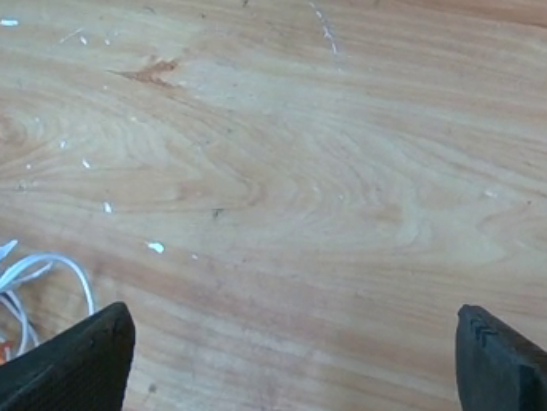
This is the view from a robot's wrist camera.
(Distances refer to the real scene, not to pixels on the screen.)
the spot at x=543, y=82–the spot at x=242, y=80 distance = 11.0 centimeters
the spot at x=272, y=91–the spot at x=156, y=407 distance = 12.1 centimeters
the spot at x=474, y=250–the spot at x=209, y=201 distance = 9.7 centimeters
the spot at x=193, y=172 camera depth = 25.9 centimeters
viewer distance to the spot at x=474, y=250 = 22.4 centimeters
camera range to the spot at x=272, y=91 = 26.0 centimeters
viewer distance to the spot at x=156, y=407 = 23.6 centimeters
